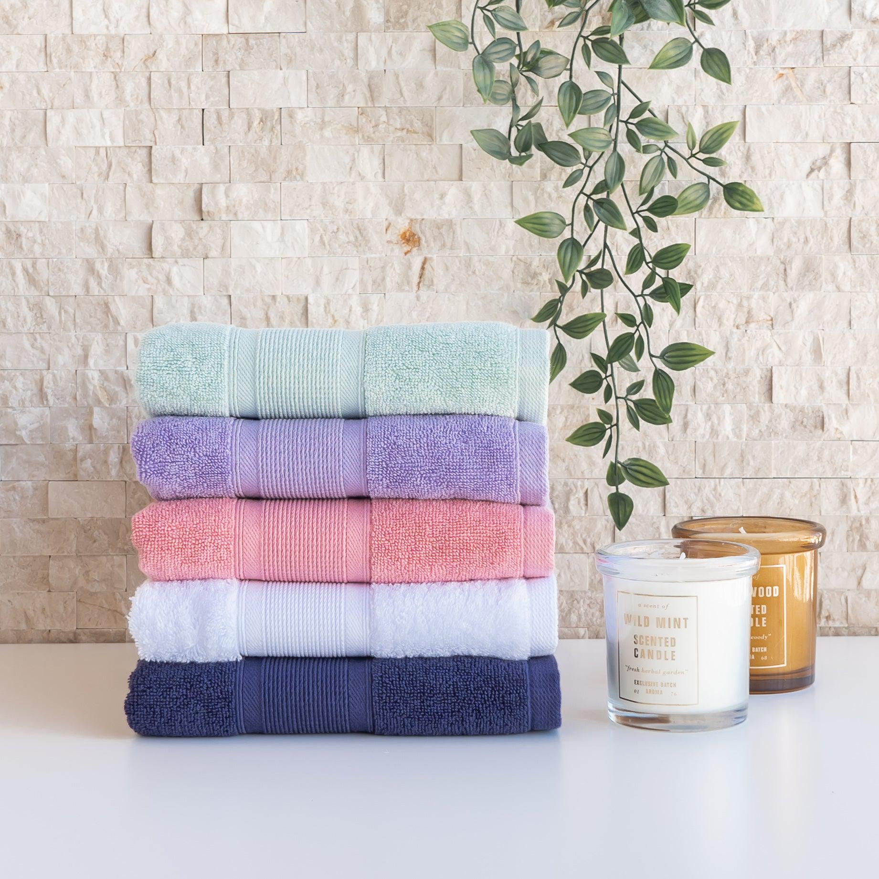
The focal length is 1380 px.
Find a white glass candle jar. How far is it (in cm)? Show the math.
Position in the image: (677, 631)
Edge pixels: (677, 540), (679, 729)
Apparent span = sqrt((679 - 677)^2 + (729 - 540)^2) = 189 px
Actual span: about 10.2 cm
Depth = focal length * actual span / apparent span = 1380 * 10.2 / 189 = 74.5 cm
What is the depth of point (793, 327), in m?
0.960
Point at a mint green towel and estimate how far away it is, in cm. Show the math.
Position in the image: (346, 369)
Edge pixels: (139, 369), (547, 369)
Apparent span = 547 - 139 = 408 px
Actual span: about 22.1 cm
Depth = focal length * actual span / apparent span = 1380 * 22.1 / 408 = 74.8 cm
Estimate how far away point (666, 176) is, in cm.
95.0
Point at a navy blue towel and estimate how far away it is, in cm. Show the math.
Position in the image: (346, 695)
Edge pixels: (125, 702), (561, 695)
Apparent span = sqrt((561 - 125)^2 + (702 - 695)^2) = 436 px
Actual span: about 23.2 cm
Depth = focal length * actual span / apparent span = 1380 * 23.2 / 436 = 73.4 cm
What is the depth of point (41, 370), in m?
0.963
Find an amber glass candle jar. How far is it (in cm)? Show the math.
Position in the image: (775, 593)
Edge pixels: (756, 516), (798, 688)
Apparent span = sqrt((798 - 756)^2 + (688 - 516)^2) = 177 px
Actual span: about 10.6 cm
Depth = focal length * actual span / apparent span = 1380 * 10.6 / 177 = 82.6 cm
